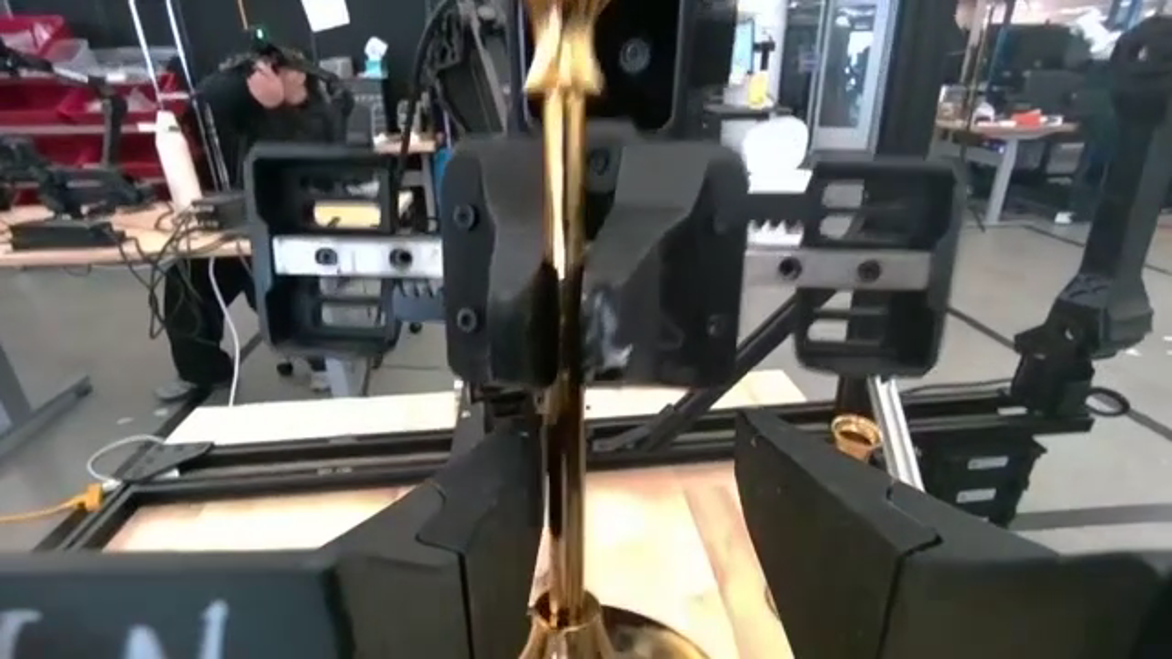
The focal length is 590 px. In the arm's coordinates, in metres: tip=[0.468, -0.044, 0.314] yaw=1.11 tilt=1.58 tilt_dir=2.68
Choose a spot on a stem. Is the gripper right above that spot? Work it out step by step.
Stem: at (557, 275)
Where the gripper would land: (645, 438)
Error right in the image ≈ -0.016 m
Error up in the image ≈ 0.005 m
Image right, in the arm's axes = (cos(yaw), sin(yaw)) = (cos(1.11), sin(1.11)) = (0.445, 0.896)
Image up, in the arm's axes = (-sin(yaw), cos(yaw)) = (-0.896, 0.445)
Move = error right · image right + error up · image up = -0.016 · (0.445, 0.896) + 0.005 · (-0.896, 0.445) = (-0.012, -0.012) m
Goal = tip + move = (0.468, -0.044) + (-0.012, -0.012) = (0.456, -0.056) m
Length of the move = √((-0.012)² + (-0.012)²) = 0.017 m
Lined up (within 0.02 m)? 0.017 < 0.02, so yes
